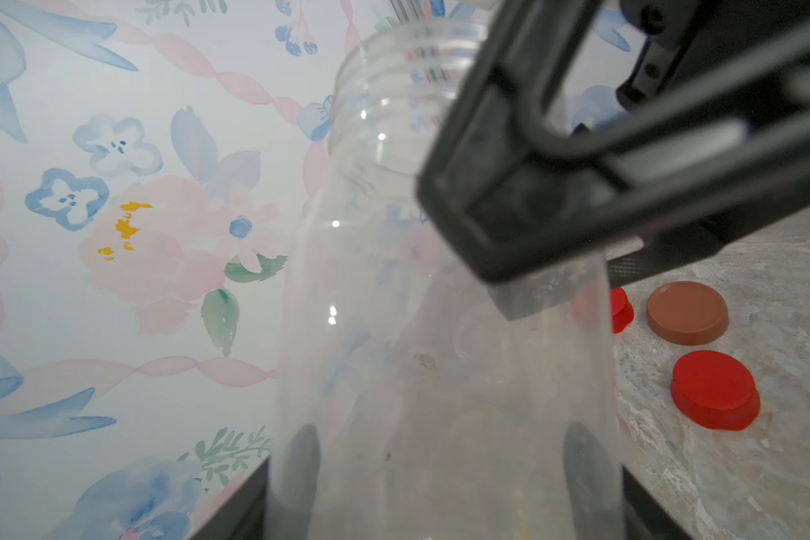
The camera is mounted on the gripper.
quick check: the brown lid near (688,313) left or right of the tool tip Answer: Right.
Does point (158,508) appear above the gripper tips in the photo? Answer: No.
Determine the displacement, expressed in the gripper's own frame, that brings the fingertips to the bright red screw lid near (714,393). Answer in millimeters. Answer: Right by 269 mm, then down by 176 mm, then forward by 167 mm.
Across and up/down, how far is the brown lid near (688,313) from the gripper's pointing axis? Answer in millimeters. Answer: Right by 301 mm, then down by 157 mm.
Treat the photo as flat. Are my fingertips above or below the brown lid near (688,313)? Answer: Below.
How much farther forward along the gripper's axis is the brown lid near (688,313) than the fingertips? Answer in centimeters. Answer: 26.2 cm.
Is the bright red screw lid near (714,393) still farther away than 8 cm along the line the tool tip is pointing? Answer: Yes.
